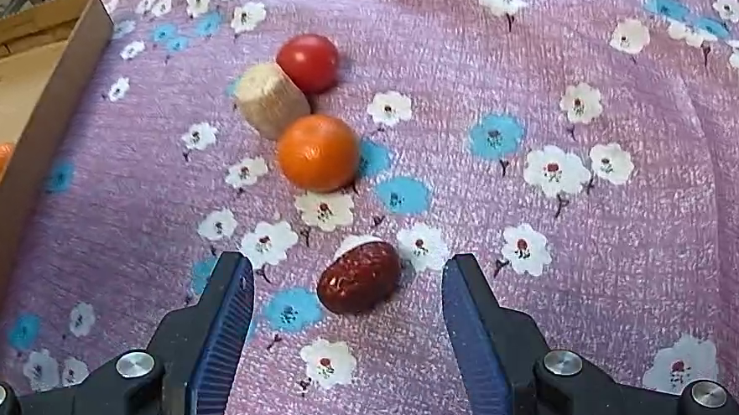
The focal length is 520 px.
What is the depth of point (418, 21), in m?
0.274
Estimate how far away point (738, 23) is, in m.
0.207
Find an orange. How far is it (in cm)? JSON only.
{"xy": [319, 147], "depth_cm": 20.9}
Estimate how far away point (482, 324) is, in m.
0.088
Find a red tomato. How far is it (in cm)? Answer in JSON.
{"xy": [309, 57], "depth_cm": 25.0}
